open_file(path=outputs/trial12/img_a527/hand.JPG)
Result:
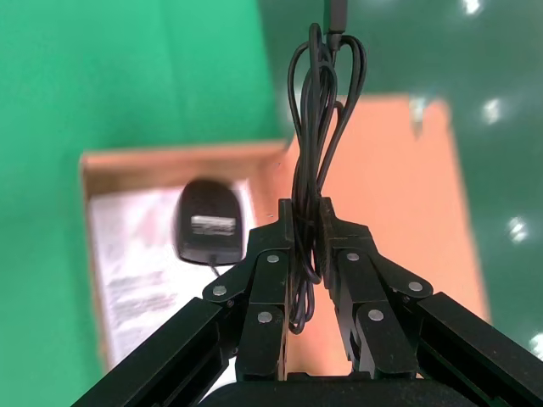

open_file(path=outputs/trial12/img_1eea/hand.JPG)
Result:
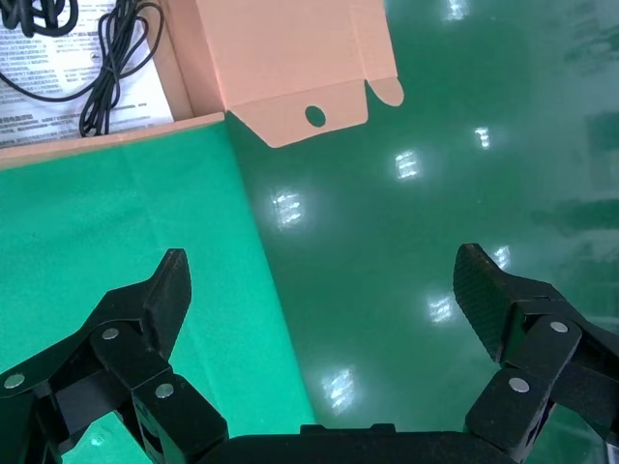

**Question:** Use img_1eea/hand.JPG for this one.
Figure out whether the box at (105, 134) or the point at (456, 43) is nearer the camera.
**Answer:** the box at (105, 134)

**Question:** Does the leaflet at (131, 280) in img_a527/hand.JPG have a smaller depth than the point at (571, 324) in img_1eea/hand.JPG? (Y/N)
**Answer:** N

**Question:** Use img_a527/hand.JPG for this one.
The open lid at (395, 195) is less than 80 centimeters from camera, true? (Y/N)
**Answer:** Y

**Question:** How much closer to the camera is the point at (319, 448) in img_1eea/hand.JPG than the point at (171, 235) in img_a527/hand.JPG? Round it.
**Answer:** 27 centimeters

